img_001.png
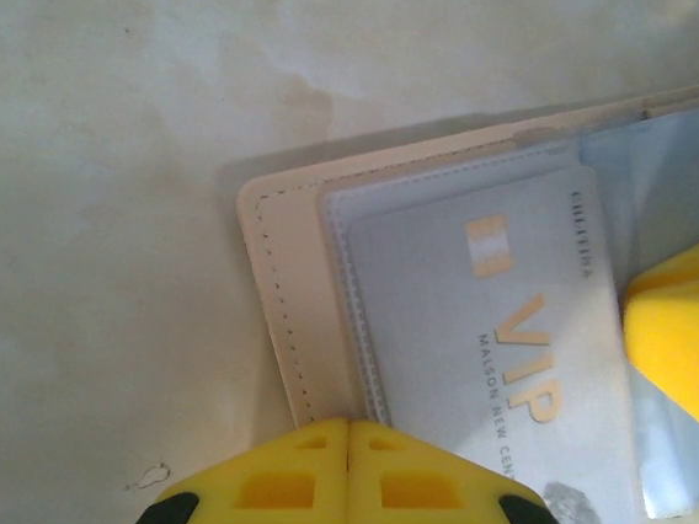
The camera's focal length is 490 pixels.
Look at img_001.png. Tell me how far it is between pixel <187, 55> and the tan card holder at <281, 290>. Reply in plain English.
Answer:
Roughly 4.4 cm.
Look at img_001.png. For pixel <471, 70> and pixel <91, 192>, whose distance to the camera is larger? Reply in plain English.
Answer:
Probably pixel <471, 70>.
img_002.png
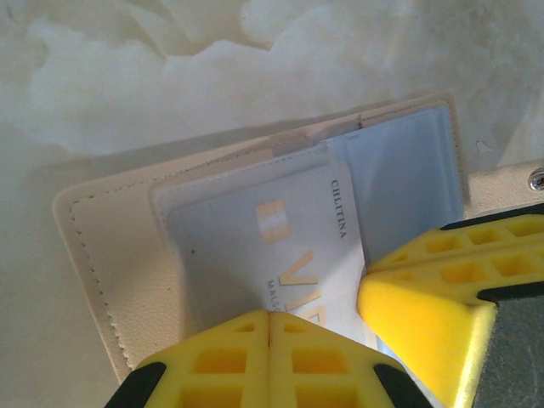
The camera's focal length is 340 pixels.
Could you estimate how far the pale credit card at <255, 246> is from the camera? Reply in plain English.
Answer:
It's roughly 9.6 cm from the lens.
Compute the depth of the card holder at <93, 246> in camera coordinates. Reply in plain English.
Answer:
I'd estimate 8.2 cm.
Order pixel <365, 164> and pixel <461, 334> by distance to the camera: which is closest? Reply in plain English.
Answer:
Pixel <461, 334> sits closer.
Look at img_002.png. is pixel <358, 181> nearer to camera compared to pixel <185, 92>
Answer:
Nope.
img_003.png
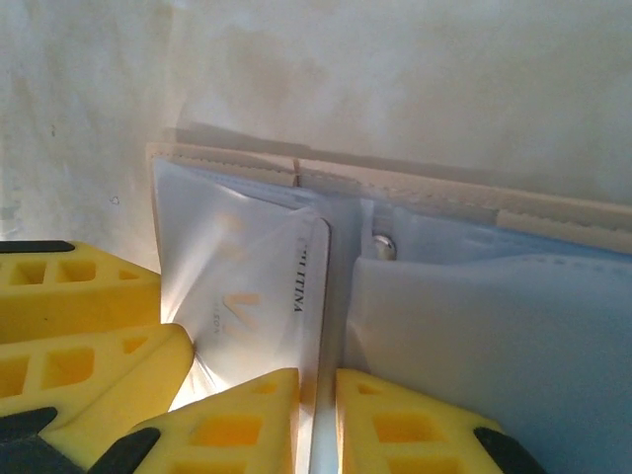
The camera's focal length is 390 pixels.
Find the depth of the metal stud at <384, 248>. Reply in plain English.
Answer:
Its depth is about 8.0 cm.
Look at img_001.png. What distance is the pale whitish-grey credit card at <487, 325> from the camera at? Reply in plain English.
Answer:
The pale whitish-grey credit card at <487, 325> sits about 9.6 cm away.
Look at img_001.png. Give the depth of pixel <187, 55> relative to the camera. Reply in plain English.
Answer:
I'd say 8.4 cm.
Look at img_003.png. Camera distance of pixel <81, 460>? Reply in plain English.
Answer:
It's roughly 8.0 cm from the lens.
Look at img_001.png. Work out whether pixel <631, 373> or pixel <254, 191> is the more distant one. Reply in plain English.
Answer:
Pixel <631, 373>.
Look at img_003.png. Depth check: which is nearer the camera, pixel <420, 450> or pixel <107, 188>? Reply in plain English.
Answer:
Pixel <420, 450> is nearer the lens.
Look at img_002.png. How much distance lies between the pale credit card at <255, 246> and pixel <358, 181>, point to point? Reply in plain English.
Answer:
Roughly 4.8 cm.
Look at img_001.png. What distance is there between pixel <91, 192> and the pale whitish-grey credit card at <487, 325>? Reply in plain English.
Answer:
Somewhere around 7.6 cm.
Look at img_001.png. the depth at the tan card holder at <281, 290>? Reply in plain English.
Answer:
Its depth is about 8.7 cm.
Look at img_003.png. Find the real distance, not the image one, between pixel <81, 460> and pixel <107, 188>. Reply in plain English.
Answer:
Around 10.5 cm.
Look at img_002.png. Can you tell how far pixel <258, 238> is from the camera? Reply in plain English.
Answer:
Looks like 9.6 cm.
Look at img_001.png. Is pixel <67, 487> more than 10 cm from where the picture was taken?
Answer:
Nope.
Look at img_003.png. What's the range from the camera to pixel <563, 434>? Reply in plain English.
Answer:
Maybe 6.3 cm.
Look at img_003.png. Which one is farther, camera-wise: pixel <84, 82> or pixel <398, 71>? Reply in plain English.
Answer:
Pixel <84, 82>, I'd say.
